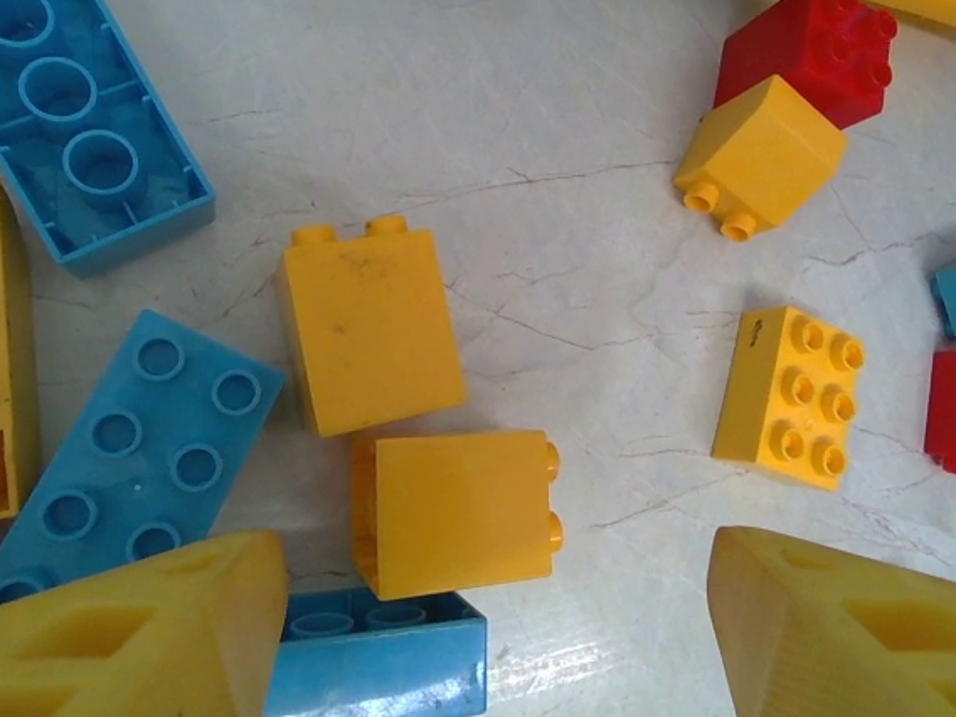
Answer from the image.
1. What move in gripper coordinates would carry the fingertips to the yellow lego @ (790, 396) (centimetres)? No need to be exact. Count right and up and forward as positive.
[8, -3, 9]
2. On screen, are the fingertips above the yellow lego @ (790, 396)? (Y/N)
N
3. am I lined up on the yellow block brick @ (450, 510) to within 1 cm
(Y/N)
N
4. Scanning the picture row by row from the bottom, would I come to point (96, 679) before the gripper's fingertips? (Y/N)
Y
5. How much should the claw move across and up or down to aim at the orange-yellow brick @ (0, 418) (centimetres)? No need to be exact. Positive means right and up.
[-9, 0]
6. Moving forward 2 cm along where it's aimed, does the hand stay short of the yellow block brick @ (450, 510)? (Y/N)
Y
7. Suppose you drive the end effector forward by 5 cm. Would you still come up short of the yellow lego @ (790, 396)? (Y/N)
Y
